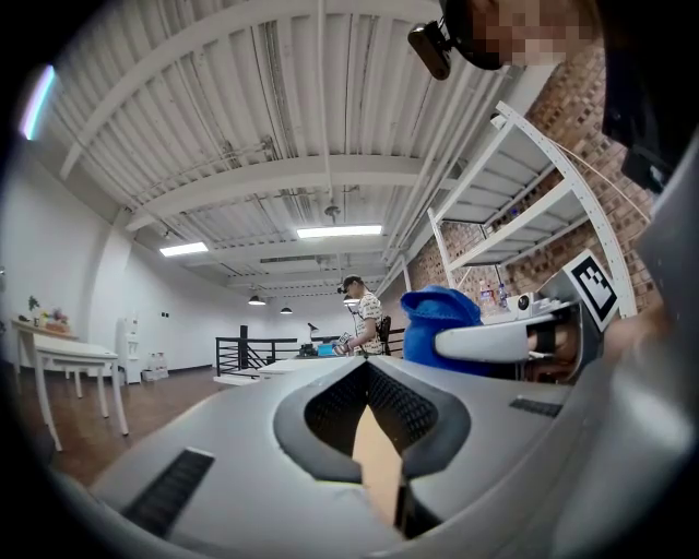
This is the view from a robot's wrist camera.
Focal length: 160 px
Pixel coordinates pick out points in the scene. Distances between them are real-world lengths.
Euclidean the spot at (228, 251)–the spot at (450, 205):
13.0 feet
Euclidean the spot at (447, 240)–the spot at (315, 200):
6.5 feet
Euclidean the spot at (417, 241)–the spot at (397, 258):
2.8 feet
the spot at (397, 258) depth estimate:
12.6 feet
the spot at (356, 150) distance from viewpoint:
5.2 feet
